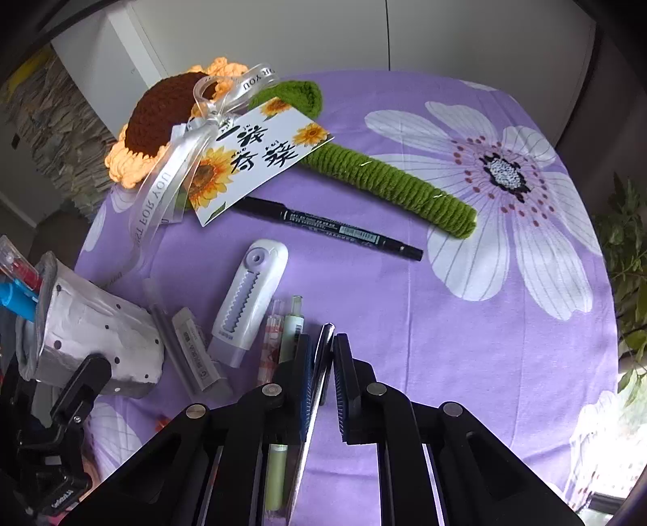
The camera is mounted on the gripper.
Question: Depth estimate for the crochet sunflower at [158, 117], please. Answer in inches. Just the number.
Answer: 7.0

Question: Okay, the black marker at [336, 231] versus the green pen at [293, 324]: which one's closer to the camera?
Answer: green pen

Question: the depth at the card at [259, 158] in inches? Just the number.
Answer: 6.4

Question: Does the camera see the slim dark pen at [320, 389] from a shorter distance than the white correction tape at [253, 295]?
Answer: yes

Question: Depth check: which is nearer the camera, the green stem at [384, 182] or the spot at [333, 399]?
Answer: spot at [333, 399]

